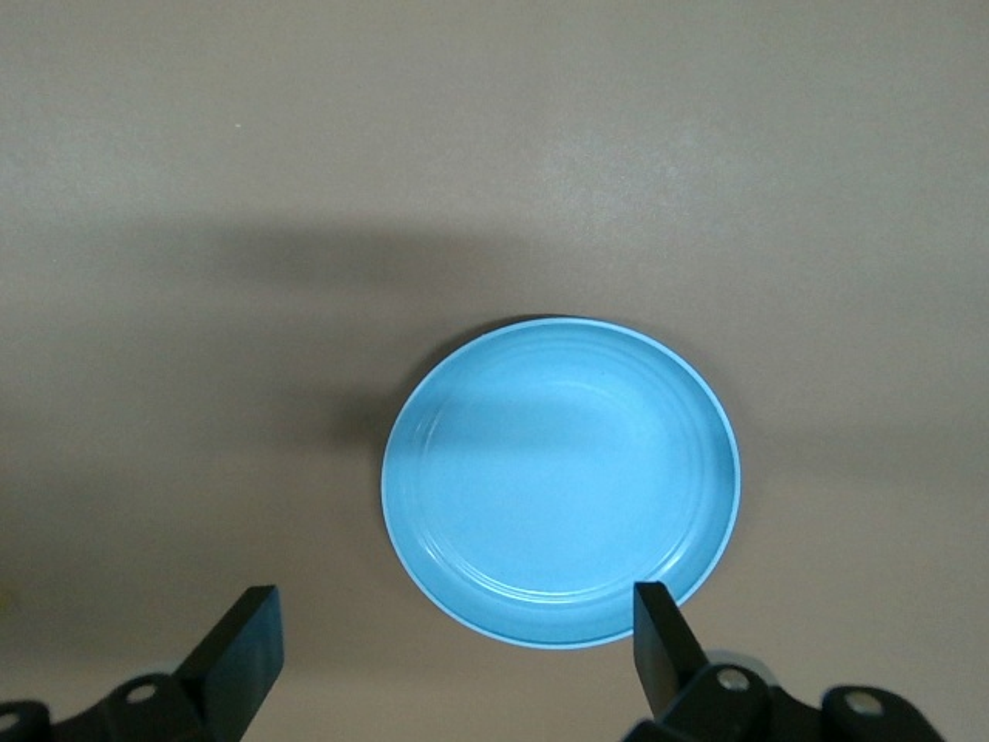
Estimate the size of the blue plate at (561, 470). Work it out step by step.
Real size ~ 19.4 cm
Opposite edges: (382, 483), (739, 483)
Size in the image = 739 - 382 = 357 px
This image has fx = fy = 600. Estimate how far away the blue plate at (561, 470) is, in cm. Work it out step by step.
Distance from the camera = focal length * real size / size in the image = 600 * 19.4 / 357 = 32.6 cm
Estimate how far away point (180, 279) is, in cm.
32.7
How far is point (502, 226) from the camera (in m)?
0.317
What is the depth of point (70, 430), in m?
0.350
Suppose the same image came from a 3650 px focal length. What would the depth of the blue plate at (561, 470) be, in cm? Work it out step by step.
Distance from the camera = focal length * real size / size in the image = 3650 * 19.4 / 357 = 198.3 cm
